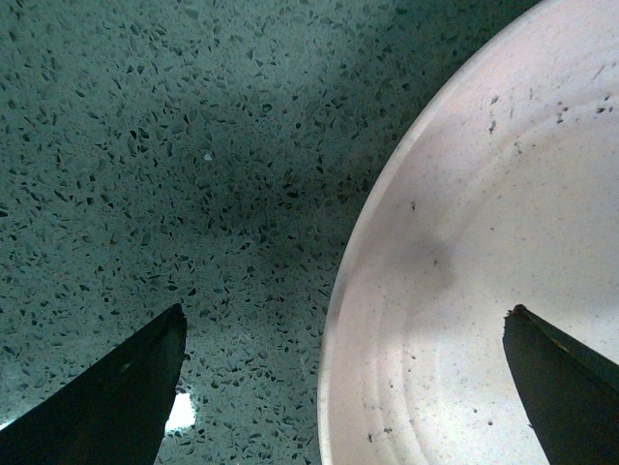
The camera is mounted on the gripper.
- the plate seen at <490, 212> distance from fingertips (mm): 57
